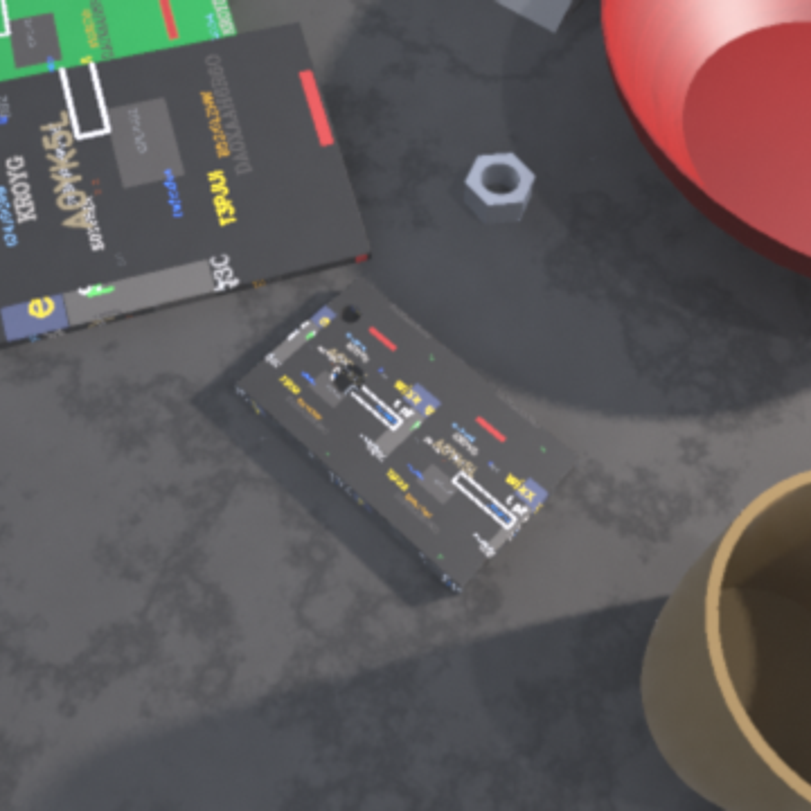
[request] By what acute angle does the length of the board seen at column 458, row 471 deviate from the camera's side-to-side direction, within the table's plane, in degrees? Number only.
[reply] 43
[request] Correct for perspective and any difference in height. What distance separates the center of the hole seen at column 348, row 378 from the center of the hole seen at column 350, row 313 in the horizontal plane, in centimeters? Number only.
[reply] 2.8
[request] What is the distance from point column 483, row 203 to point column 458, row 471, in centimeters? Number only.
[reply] 12.0
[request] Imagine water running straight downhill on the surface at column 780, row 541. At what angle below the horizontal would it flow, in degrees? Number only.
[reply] 86
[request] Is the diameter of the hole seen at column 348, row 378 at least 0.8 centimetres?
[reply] yep
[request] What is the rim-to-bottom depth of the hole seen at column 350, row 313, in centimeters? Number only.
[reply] 0.5
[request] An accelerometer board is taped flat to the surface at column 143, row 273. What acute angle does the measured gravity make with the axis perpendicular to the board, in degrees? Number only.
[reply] 11
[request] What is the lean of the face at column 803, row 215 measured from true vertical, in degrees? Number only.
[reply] 90
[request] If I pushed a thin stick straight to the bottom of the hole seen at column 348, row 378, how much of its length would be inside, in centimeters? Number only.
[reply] 0.6
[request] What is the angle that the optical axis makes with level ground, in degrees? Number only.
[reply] 65
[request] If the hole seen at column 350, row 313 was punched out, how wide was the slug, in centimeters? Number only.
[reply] 0.8
